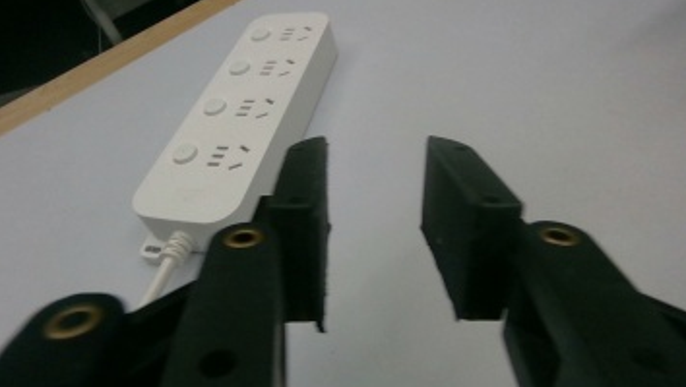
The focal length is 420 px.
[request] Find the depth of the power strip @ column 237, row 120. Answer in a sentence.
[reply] The power strip @ column 237, row 120 has a depth from the camera of 263 millimeters.
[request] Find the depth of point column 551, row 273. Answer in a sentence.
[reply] Point column 551, row 273 has a depth from the camera of 67 millimeters.
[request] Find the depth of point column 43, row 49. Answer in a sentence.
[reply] Point column 43, row 49 has a depth from the camera of 1504 millimeters.
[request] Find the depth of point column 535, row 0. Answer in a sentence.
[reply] Point column 535, row 0 has a depth from the camera of 341 millimeters.
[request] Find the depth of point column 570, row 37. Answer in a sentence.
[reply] Point column 570, row 37 has a depth from the camera of 302 millimeters.
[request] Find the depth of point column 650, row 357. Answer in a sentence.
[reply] Point column 650, row 357 has a depth from the camera of 53 millimeters.
